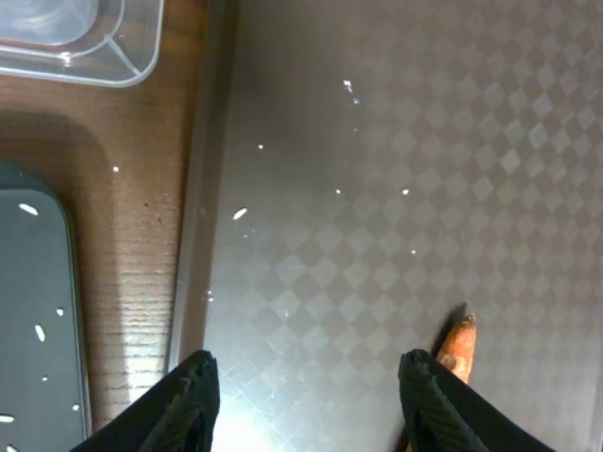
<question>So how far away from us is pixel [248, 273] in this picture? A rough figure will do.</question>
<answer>Roughly 20 centimeters.</answer>
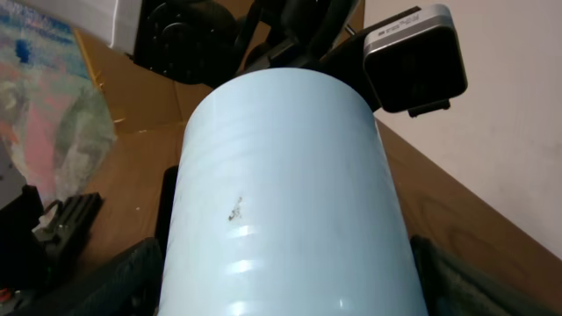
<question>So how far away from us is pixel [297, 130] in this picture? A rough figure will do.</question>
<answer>Roughly 8 centimeters.</answer>
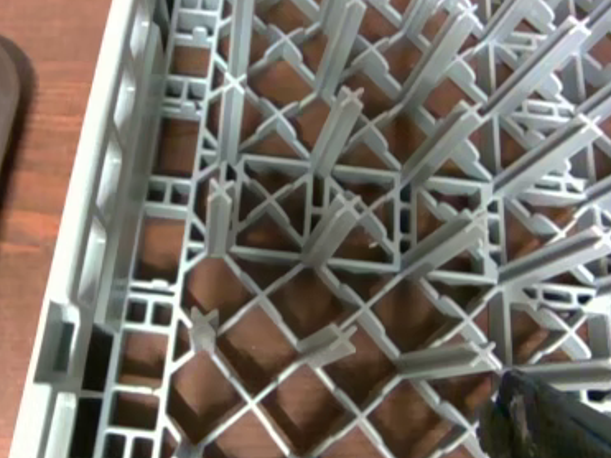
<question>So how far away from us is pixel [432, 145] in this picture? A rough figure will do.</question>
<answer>Roughly 28 centimeters.</answer>
